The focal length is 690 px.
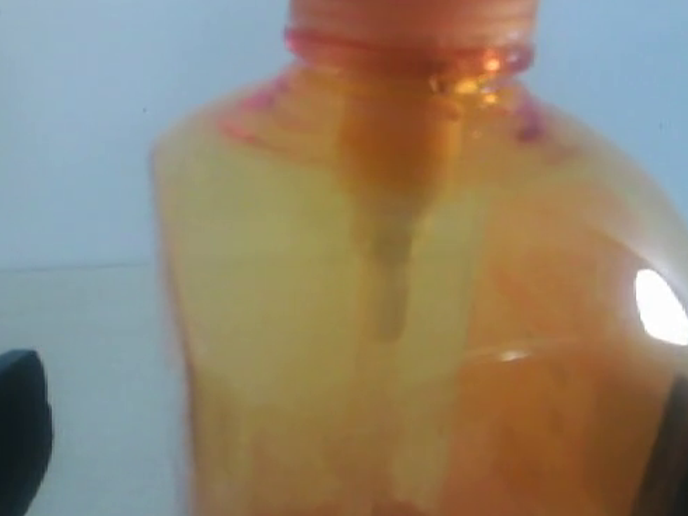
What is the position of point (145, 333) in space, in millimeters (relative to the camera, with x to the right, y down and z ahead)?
(-120, 45, 416)

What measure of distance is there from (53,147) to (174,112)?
0.260 ft

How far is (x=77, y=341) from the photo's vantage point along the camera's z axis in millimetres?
406

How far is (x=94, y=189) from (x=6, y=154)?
2.19 inches

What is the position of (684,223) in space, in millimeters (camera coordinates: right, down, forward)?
(263, -27, 539)

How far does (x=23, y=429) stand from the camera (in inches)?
3.85

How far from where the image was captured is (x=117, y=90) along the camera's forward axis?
42.9 cm

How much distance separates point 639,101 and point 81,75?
37.3 cm

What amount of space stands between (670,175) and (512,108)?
14.0cm

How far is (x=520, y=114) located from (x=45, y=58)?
0.311 meters

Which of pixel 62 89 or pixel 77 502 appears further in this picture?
pixel 62 89

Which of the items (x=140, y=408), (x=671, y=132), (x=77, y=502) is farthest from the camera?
(x=671, y=132)

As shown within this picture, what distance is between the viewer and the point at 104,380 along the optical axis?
374 millimetres

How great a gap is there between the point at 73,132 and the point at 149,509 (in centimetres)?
25.1

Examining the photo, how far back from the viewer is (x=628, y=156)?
0.509 metres

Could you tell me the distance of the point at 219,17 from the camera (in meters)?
0.416

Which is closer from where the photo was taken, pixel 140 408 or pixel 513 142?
pixel 140 408

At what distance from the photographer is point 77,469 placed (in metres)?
0.314

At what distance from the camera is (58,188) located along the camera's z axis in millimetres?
454

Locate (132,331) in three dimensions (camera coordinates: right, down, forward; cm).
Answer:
(-12.7, 4.4, 41.7)

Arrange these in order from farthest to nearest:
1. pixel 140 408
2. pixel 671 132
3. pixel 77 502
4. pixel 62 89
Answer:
pixel 671 132
pixel 62 89
pixel 140 408
pixel 77 502

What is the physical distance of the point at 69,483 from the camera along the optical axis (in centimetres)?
30.6

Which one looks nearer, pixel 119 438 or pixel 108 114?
pixel 119 438
